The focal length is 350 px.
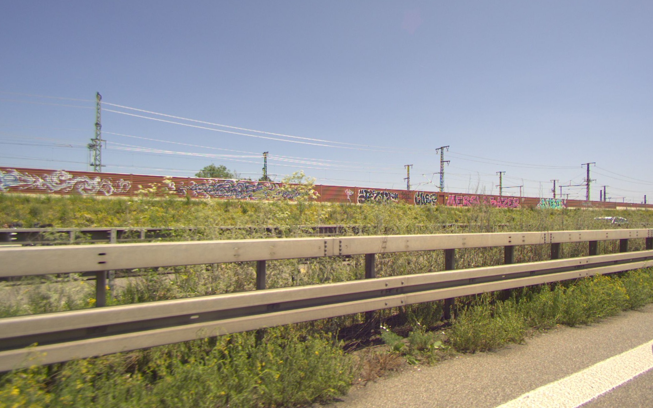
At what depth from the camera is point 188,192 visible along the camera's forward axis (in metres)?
33.1

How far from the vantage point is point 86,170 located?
30848 mm

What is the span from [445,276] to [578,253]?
3.83 meters

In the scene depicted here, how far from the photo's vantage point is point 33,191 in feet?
95.1

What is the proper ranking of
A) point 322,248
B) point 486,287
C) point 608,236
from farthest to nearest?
point 608,236, point 486,287, point 322,248

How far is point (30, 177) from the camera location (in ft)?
95.0

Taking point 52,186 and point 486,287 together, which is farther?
point 52,186

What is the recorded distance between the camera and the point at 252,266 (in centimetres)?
406

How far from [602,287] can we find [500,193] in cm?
6033

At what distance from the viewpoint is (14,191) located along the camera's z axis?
1116 inches

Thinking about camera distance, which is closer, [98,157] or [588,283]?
[588,283]

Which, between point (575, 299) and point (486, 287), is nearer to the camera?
point (486, 287)

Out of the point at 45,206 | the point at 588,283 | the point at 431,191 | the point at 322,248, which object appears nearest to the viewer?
the point at 322,248

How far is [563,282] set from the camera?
5.57 metres

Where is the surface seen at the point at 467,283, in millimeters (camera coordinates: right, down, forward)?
(1762, 952, 4323)

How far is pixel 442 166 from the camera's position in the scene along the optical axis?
6506cm

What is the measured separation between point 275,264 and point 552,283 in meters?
3.90

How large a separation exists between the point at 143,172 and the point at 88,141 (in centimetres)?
1100

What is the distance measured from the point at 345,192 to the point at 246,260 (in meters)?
41.1

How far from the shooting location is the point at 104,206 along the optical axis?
28581 mm

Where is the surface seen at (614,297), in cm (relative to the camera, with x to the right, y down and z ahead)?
(427, 133, 511)

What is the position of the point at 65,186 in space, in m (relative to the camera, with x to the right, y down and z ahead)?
(-22.21, -1.45, 30.09)

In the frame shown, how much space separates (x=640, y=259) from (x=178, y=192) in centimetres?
3471
